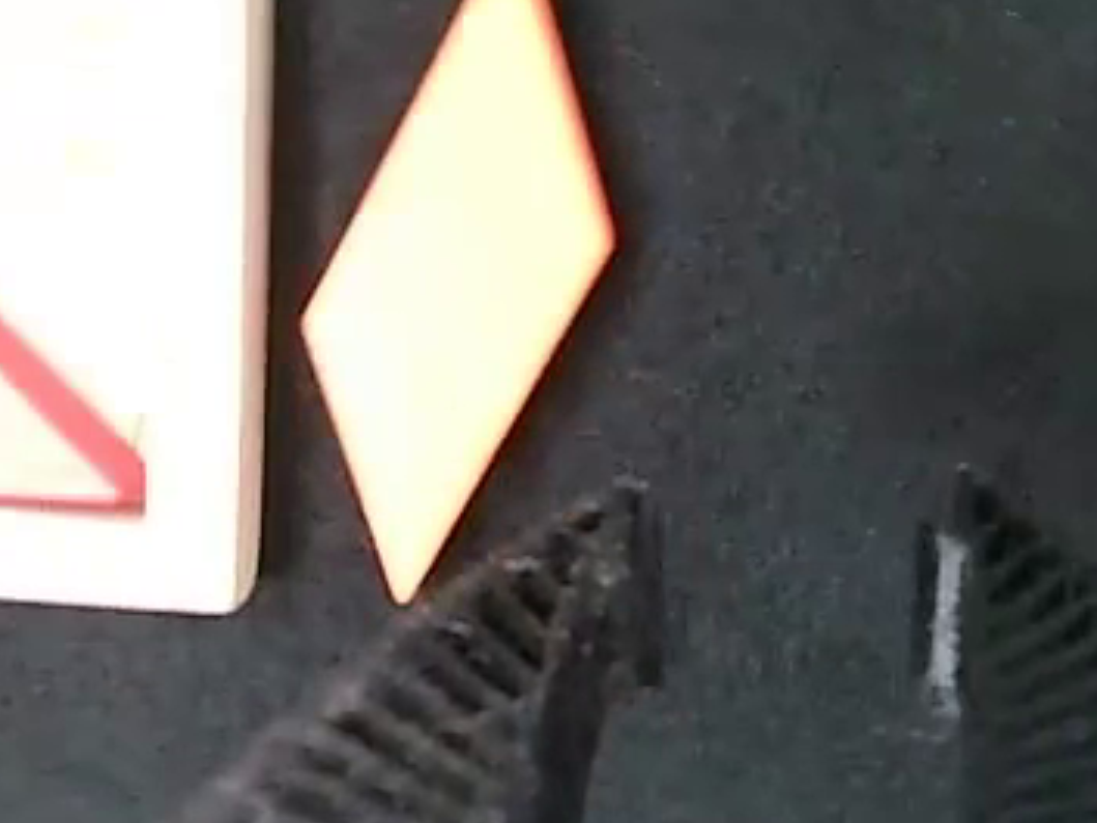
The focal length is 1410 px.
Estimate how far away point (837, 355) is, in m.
0.17
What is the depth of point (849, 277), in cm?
16.4
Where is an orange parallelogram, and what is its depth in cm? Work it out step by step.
Position in the image: (458, 256)
Edge pixels: (355, 213), (572, 321)
Apparent size = √((572 - 355)² + (321 - 213)²) = 242 px
True size ≈ 2.7 cm
Distance from the camera = focal length · true size / apparent size = 1410 · 2.7 / 242 = 15.7 cm
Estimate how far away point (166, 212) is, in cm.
15.7
